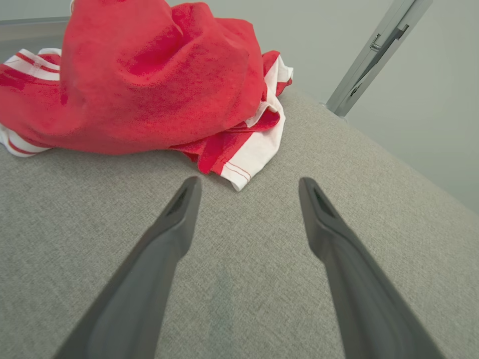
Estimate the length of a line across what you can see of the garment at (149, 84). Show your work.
Physical size ≈ 22.3 cm
Endpoints: (4, 62), (280, 105)
Size in the image = sqrt((280 - 4)^2 + (105 - 62)^2) = 279 px
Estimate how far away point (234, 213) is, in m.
0.177
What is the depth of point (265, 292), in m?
0.149
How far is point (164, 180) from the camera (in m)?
0.180
